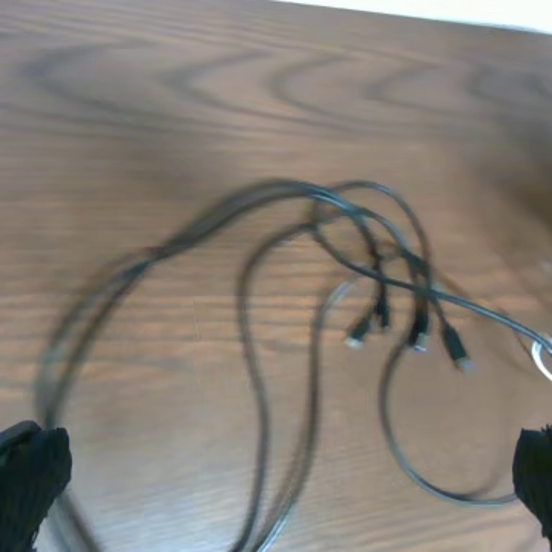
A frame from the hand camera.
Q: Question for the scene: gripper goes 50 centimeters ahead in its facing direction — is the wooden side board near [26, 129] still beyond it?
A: No.
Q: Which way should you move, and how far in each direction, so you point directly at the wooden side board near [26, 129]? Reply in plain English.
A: The lateral and vertical move bringing the gripper in line with the wooden side board near [26, 129] is 20.6 centimeters left and 0.6 centimeters up.
